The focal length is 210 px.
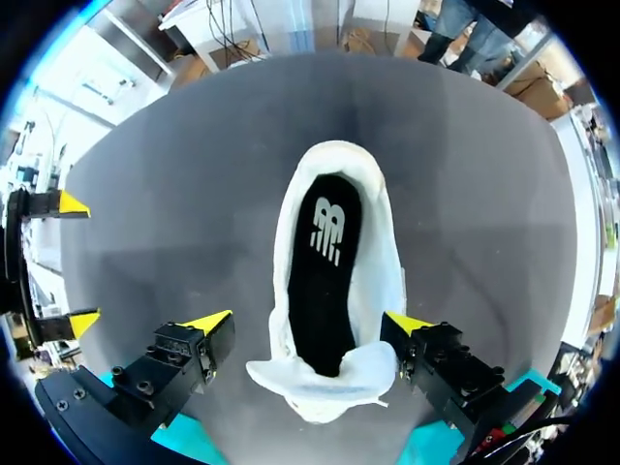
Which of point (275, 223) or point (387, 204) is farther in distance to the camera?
point (275, 223)

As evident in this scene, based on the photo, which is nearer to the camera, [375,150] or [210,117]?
[375,150]

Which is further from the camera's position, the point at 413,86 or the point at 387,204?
the point at 413,86

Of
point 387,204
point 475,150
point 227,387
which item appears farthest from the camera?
point 227,387

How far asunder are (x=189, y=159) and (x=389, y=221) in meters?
0.271

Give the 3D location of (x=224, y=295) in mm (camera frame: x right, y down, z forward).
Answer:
(-105, 74, 234)

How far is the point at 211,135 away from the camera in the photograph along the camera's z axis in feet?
0.787

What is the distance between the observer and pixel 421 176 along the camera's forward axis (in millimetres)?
215

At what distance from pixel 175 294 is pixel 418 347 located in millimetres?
297

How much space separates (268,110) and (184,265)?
0.237 m

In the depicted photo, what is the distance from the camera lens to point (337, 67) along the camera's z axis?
0.225 m

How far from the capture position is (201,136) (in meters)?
0.242

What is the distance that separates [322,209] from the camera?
0.586 feet

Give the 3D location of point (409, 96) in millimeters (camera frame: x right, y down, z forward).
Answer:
(144, -201, 216)

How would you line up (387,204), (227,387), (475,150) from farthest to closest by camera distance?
(227,387) → (475,150) → (387,204)

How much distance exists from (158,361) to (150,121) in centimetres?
41.7

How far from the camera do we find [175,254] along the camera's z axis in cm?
24.2

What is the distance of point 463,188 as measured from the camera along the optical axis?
0.209 metres

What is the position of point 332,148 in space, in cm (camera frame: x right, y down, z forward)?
(1.4, -5.0, 10.8)

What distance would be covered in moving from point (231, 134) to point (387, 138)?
0.204 meters

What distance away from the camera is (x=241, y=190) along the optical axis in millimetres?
234

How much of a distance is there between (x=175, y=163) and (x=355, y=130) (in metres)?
0.256

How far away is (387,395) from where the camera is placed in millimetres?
213
